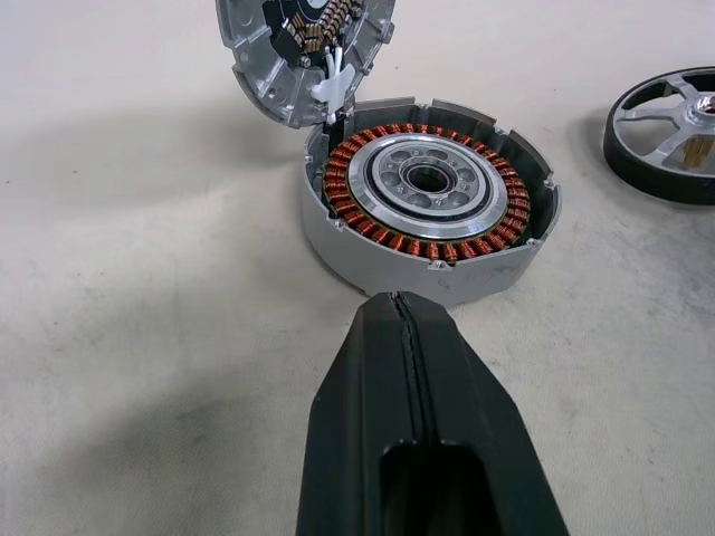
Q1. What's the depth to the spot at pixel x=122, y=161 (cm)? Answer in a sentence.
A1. From the lens, the spot at pixel x=122, y=161 is about 18.6 centimetres away.

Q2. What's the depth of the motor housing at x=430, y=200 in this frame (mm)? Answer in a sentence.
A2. The camera sees the motor housing at x=430, y=200 at a depth of 155 millimetres.

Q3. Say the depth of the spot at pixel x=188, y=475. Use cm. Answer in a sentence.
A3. The spot at pixel x=188, y=475 appears at a camera distance of 11.4 centimetres.

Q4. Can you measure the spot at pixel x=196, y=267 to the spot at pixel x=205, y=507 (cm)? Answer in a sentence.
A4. A straight line from the spot at pixel x=196, y=267 to the spot at pixel x=205, y=507 would be 7.8 centimetres long.

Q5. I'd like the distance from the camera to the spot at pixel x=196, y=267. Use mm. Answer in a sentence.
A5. The distance between the lens and the spot at pixel x=196, y=267 is 155 millimetres.

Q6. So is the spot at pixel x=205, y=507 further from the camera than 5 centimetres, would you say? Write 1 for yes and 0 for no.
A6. 1

